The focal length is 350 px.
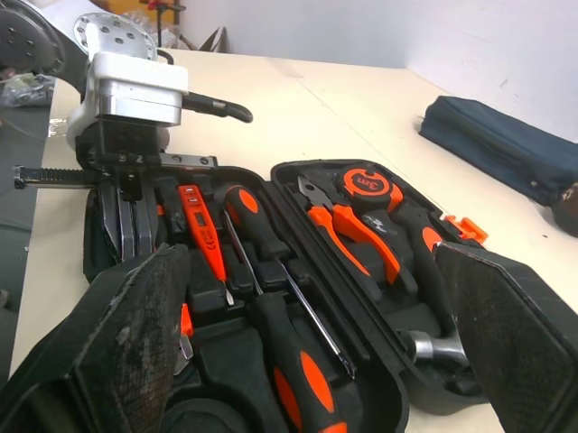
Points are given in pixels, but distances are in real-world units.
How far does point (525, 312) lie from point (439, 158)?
0.508 m

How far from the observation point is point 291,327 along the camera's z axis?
0.687ft

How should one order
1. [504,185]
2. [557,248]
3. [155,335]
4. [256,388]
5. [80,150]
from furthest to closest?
[504,185]
[557,248]
[80,150]
[256,388]
[155,335]

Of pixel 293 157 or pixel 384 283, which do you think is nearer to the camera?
pixel 384 283

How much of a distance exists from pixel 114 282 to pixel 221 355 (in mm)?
140

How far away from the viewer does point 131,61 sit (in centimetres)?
17.8

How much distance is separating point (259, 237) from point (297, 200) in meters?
0.056

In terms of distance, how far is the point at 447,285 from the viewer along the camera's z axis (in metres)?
0.094

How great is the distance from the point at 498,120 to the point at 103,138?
0.578m

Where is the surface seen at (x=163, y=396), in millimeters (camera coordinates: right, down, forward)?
(-26, 37, 74)

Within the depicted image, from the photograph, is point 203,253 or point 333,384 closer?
point 333,384

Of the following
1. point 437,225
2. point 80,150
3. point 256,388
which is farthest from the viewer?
point 437,225

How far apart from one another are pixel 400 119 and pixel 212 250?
0.491 m

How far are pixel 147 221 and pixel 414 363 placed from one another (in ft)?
0.620

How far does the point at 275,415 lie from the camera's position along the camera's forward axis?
0.174 metres

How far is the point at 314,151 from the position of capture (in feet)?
1.510

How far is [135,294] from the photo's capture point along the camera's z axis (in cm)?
6.6

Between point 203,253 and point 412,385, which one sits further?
point 203,253

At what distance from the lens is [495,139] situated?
0.500m

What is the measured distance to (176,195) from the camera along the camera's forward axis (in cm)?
29.2

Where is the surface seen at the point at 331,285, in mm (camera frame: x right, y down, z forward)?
(29, 45, 239)

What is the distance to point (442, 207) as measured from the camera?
411 millimetres

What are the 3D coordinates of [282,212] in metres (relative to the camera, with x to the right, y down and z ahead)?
(-0.005, -0.005, 0.293)
